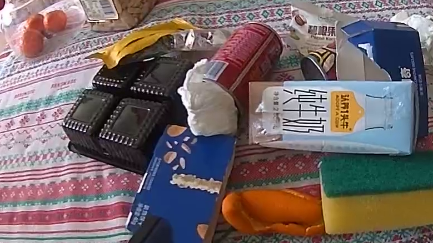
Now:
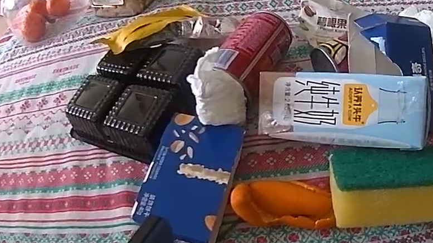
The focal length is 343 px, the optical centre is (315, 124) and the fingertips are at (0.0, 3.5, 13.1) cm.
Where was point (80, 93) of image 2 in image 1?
[77, 107]
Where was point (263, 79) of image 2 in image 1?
[252, 89]
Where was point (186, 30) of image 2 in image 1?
[178, 42]
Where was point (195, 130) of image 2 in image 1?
[188, 141]
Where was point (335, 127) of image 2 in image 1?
[323, 135]
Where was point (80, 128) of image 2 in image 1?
[77, 142]
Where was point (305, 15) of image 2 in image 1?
[296, 24]
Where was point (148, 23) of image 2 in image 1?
[141, 36]
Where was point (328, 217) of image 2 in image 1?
[318, 224]
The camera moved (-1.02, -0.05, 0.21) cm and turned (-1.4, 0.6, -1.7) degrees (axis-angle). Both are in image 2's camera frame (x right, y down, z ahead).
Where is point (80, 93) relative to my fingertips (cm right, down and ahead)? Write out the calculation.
Same point in image 1: (77, 107)
Lens distortion: too large to triangulate
Estimated depth ~ 24.8 cm
Right of the camera ~ -20.5 cm
Down from the camera ~ -2.7 cm
From the fingertips = (right, down, depth) - fingertips = (-20.5, -2.7, 24.8) - (0.0, 3.5, 13.1) = (-20.5, -6.2, 11.7) cm
Would the fingertips close on that exact spot? no
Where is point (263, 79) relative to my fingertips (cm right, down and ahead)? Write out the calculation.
Same point in image 1: (252, 89)
Lens distortion: small
Without the rotation = (252, 89) rotated by (1.4, -0.6, 1.7) degrees = (249, 79)
Parallax in x = 249 - 263 = -14 px
Pixels from centre = 249 - 315 = -66 px
Depth = (focal length * move right - pixels from centre * move ahead) / parallax = (343 * (-1.02) - (-66) * 0.21) / (-14) = (-349.86 - (-13.86)) / (-14) = -336 / (-14) = 24.0 cm
Right of the camera = (x - centre x) * depth / focal length = (263 - 315) * 24.0 / 343 = -3.6 cm
Down from the camera = (y - centre y) * depth / focal length = (79 - 124) * 24.0 / 343 = -3.1 cm
From the fingertips = (right, down, depth) - fingertips = (-3.6, -3.1, 24.0) - (0.0, 3.5, 13.1) = (-3.6, -6.6, 10.9) cm
Would the fingertips close on that exact spot? no
